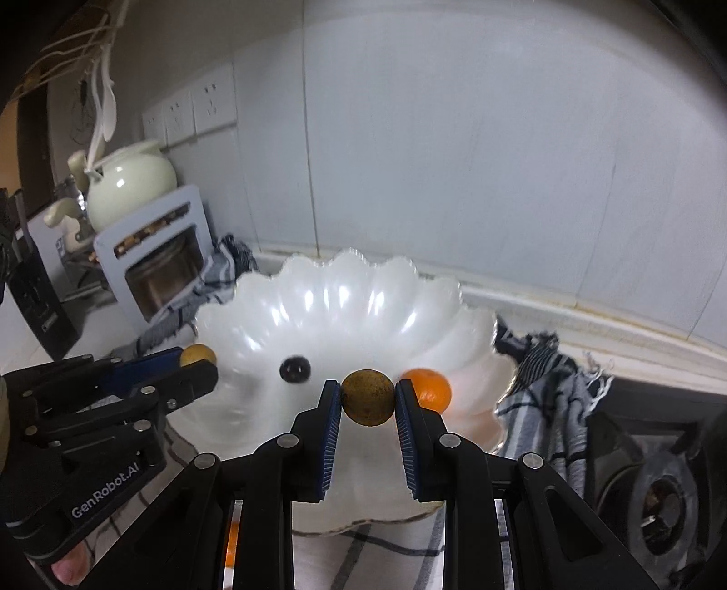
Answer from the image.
Quick one: depth of the point at column 478, row 190? Roughly is fine. Say it as you would aloud.
twenty-five centimetres
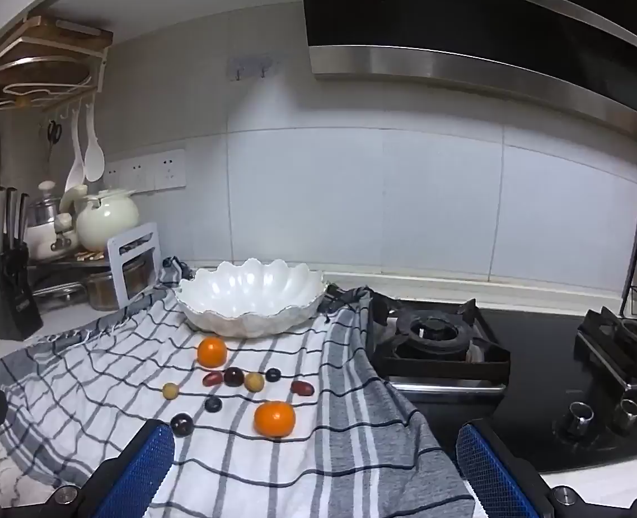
Quick one: depth of the point at column 293, row 108? Roughly is fine. Say it as you would aloud.
sixty-eight centimetres
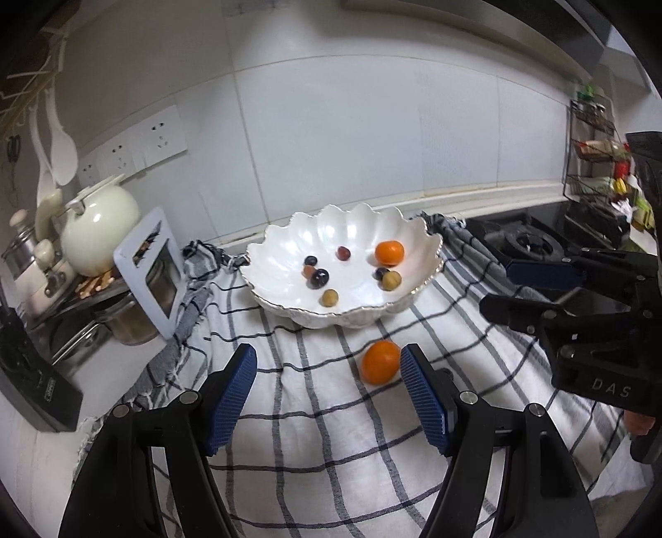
Quick one: depth of the point at column 433, row 118? Roughly is fine. Say it as you would aloud.
forty-one centimetres
